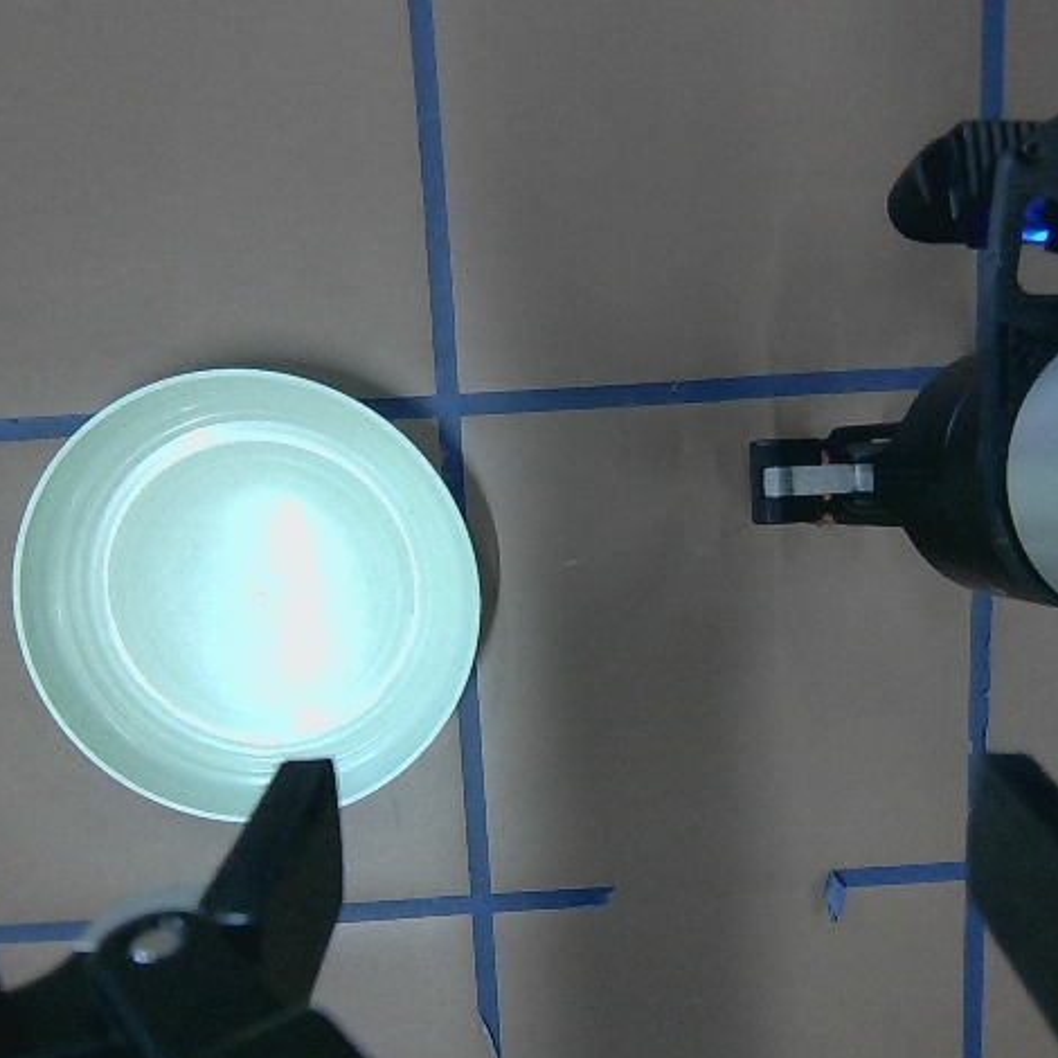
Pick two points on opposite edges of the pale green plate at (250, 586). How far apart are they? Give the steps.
Physical size ~ 19.4 cm
Edge pixels: (16, 625), (473, 559)
Size in the image = sqrt((473 - 16)**2 + (625 - 559)**2) = 462 px
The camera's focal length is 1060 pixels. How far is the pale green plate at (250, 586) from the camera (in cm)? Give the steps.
Depth = focal length * physical size / size in the image = 1060 * 19.4 / 462 = 44.5 cm
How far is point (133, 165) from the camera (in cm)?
43.5
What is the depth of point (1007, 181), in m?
0.262
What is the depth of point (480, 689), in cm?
48.2
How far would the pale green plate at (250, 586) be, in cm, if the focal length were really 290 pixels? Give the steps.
Depth = focal length * physical size / size in the image = 290 * 19.4 / 462 = 12.2 cm
